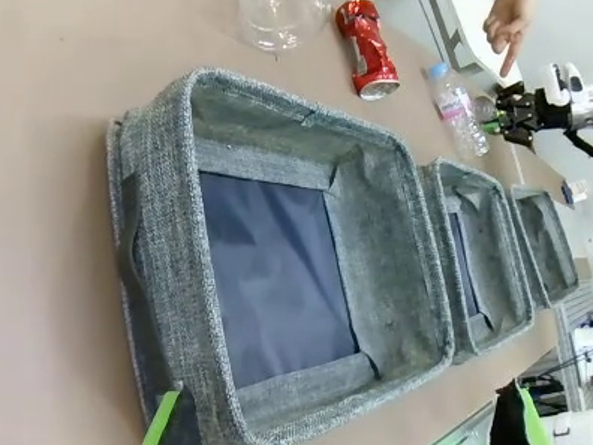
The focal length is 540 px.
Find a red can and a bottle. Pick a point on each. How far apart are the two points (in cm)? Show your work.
Red can: pixel (373, 77), depth ≈ 63.0 cm
Bottle: pixel (452, 99), depth ≈ 85.5 cm
Gap in the image plane ≈ 16.4 cm
Depth gap = 85.5 − 63.0 = 22.5 cm
Straight-line distance = √(gap in the image plane² + depth gap²) = √(16.4² + 22.5²) = 27.8 cm
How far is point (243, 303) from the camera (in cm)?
40.1
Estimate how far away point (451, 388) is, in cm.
65.8
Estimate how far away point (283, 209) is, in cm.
46.4
